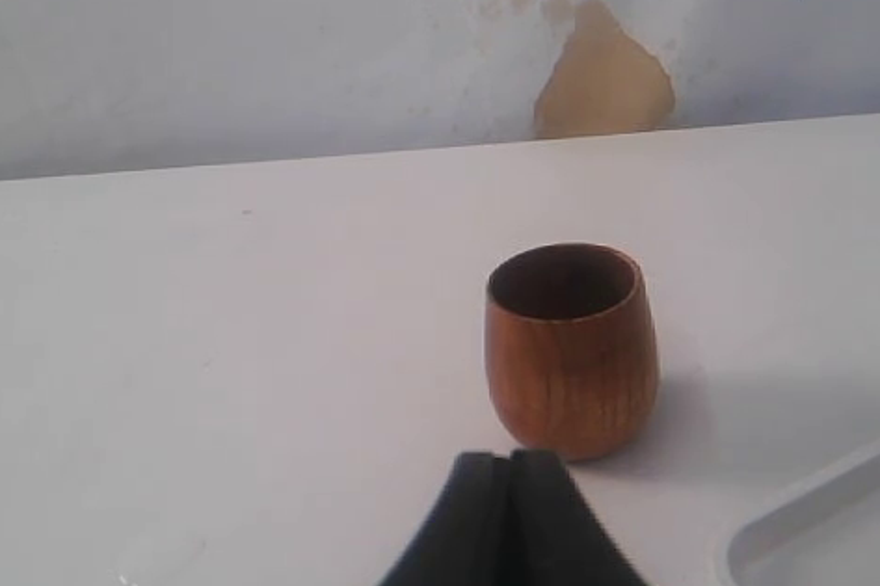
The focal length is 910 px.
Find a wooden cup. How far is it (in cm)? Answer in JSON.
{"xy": [570, 346], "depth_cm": 35.9}
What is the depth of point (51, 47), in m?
0.739
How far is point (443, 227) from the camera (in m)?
0.613
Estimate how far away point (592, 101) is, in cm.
71.9
